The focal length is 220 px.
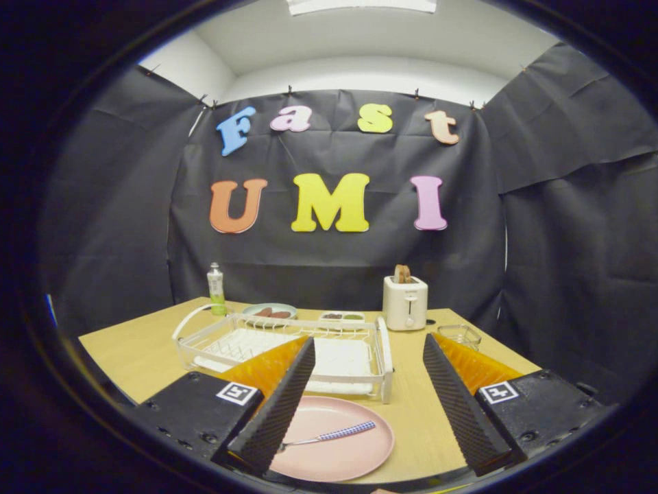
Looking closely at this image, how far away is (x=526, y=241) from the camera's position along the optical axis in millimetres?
663

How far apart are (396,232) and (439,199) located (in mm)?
281

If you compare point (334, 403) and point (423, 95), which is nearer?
point (334, 403)

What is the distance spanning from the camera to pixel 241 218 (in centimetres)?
100.4

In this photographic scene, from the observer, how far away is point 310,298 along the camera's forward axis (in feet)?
3.11

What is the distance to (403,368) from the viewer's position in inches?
14.52

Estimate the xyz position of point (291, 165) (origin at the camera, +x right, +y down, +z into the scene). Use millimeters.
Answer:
(-196, -447, 998)

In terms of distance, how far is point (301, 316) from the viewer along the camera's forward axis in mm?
763

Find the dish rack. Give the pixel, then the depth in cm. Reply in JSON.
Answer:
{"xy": [340, 358], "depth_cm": 42.1}

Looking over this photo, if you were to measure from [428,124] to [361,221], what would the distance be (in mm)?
757

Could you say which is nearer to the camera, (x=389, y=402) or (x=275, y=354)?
(x=275, y=354)

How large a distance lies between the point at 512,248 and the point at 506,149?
0.59m

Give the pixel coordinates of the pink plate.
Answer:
[337,446]

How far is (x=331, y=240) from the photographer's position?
962 mm

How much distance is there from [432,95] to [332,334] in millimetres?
1588

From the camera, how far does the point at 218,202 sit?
1.01 metres

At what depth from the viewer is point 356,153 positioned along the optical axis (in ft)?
3.21

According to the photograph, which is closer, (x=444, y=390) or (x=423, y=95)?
(x=444, y=390)

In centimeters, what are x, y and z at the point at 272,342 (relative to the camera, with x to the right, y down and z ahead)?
(-15.1, 26.6, 48.9)
